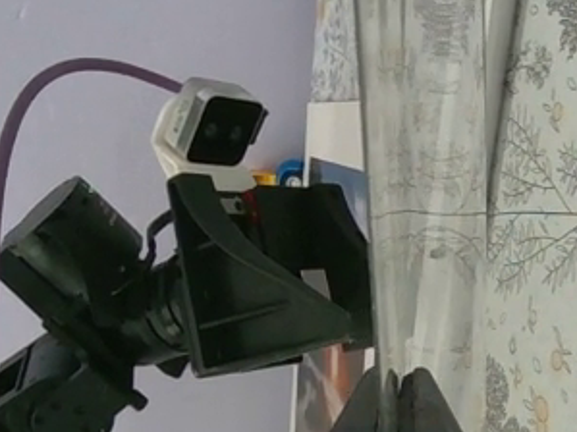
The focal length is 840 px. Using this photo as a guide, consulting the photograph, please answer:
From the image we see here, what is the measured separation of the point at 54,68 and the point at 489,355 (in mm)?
603

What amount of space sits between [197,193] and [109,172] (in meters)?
0.478

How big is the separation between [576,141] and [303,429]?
555 mm

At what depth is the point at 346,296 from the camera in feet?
1.526

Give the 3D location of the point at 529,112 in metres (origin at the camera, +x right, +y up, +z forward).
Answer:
(0.101, 0.043, 0.344)

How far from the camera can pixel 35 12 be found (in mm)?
846

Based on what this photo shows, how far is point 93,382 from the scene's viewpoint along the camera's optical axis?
19.36 inches

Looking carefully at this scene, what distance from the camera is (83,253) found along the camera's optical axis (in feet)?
1.566

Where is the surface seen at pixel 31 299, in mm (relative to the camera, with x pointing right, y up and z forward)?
(-141, -48, 486)

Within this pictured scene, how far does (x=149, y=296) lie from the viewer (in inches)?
18.78

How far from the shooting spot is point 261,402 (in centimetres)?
94.2

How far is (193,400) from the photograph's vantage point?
93.0cm

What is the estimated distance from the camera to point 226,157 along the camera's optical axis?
1.578 feet

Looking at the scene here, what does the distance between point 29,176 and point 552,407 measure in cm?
67.2

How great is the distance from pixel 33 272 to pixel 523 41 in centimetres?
29.0

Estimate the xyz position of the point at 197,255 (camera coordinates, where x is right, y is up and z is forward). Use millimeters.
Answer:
(-42, -19, 407)

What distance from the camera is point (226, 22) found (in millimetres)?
871

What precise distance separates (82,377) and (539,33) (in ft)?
1.035

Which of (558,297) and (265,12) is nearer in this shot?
(558,297)
